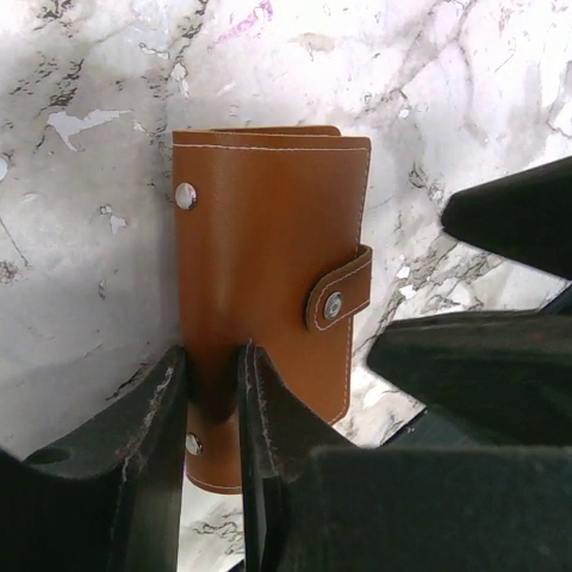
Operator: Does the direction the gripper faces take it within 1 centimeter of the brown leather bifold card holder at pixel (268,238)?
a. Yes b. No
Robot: b
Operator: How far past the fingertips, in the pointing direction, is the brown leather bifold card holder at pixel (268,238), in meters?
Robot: 0.020 meters
